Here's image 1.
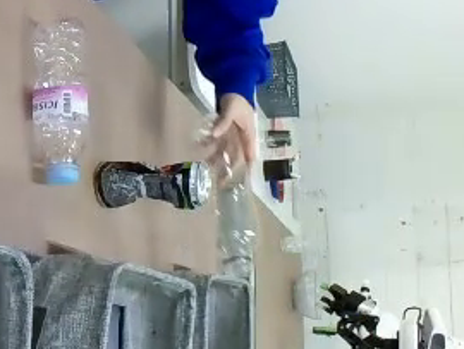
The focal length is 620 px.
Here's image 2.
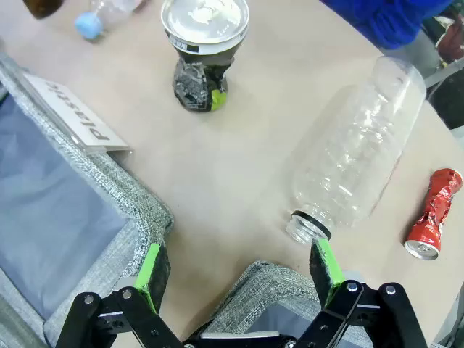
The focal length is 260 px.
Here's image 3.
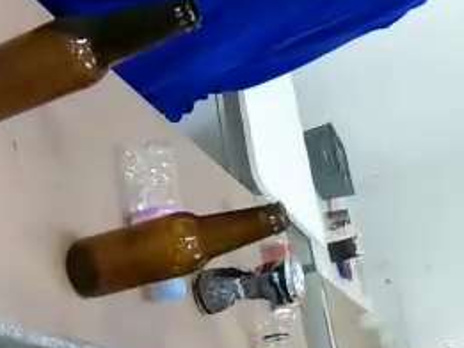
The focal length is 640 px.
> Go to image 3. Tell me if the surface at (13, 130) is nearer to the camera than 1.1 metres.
yes
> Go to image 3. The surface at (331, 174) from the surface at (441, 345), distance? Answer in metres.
About 1.71 metres.
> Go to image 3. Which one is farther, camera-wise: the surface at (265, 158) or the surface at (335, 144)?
The surface at (335, 144) is further away.
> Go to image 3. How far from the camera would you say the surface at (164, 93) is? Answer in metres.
About 0.85 metres from the camera.
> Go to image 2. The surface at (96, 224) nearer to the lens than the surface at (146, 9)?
yes
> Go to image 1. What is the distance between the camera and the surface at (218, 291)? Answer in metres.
The depth is 1.05 metres.
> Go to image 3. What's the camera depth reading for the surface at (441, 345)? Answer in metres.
Maybe 3.40 metres.
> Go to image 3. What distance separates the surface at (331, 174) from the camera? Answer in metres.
I'd estimate 2.25 metres.
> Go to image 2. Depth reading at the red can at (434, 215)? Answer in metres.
It's roughly 0.26 metres from the lens.
